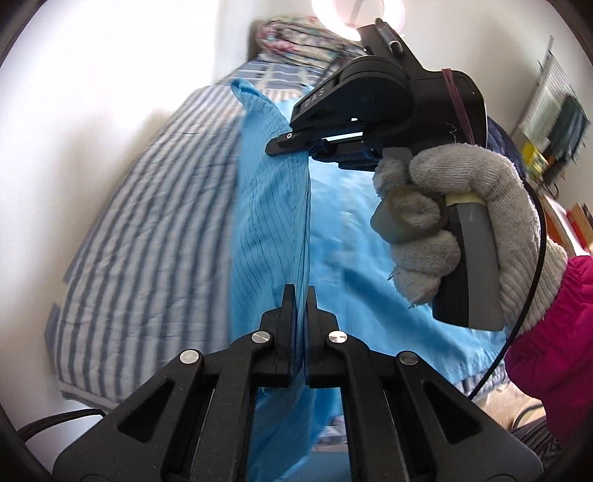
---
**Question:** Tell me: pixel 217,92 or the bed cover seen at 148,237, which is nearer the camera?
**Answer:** the bed cover seen at 148,237

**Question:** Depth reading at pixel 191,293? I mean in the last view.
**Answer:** roughly 20.1cm

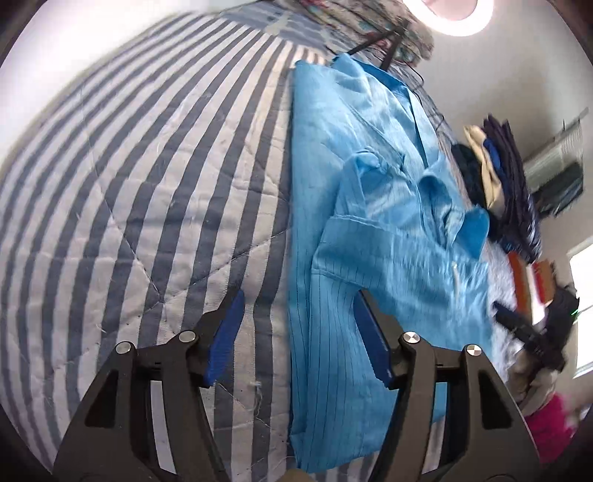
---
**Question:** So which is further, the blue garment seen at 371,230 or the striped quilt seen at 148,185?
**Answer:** the blue garment

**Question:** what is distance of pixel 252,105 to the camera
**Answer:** roughly 18.7cm

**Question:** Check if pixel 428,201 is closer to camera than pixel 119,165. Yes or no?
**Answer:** no

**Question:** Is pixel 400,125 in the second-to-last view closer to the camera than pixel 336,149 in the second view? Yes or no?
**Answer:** yes

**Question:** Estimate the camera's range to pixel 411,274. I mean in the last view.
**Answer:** roughly 15.7cm

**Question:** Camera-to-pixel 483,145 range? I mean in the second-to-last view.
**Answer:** roughly 8.0cm

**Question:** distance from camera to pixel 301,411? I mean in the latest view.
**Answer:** roughly 10.2cm

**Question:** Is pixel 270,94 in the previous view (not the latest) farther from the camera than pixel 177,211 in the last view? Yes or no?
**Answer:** yes

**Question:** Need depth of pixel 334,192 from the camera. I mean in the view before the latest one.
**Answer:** roughly 28.2cm

